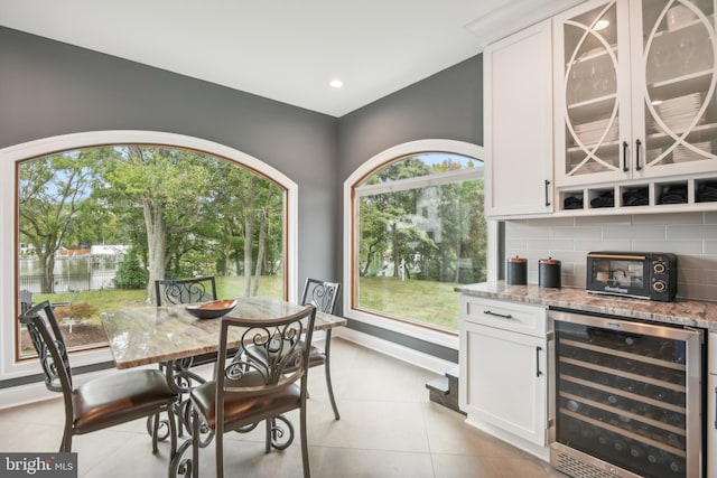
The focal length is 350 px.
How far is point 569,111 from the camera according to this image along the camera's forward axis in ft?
7.31

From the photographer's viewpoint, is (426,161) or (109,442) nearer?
(109,442)

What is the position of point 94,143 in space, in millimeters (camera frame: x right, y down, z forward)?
(-2320, -837, 3061)

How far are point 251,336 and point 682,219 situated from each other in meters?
2.58

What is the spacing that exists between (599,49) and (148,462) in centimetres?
367

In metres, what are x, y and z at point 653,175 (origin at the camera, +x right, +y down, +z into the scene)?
(1.61, -0.35, 1.89)

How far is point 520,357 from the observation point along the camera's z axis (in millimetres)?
2146

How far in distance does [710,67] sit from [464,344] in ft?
6.65

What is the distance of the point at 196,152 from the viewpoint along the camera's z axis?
3766 millimetres

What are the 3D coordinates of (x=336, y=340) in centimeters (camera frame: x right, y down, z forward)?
(-28, 132, 450)

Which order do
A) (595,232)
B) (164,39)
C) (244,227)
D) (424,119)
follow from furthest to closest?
1. (244,227)
2. (424,119)
3. (164,39)
4. (595,232)

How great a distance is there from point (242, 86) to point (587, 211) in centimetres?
347

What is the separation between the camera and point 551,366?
202cm

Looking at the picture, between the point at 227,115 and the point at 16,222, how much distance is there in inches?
81.2

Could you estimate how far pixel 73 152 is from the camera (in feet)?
10.3

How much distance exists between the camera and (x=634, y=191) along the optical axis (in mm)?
2098

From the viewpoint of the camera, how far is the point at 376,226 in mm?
4379

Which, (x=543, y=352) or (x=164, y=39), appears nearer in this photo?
(x=543, y=352)

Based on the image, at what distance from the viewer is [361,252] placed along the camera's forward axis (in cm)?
456

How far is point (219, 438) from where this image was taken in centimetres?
160

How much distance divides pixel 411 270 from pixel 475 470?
2203 millimetres

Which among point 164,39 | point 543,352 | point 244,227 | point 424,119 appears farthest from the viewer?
point 244,227

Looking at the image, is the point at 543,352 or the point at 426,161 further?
the point at 426,161
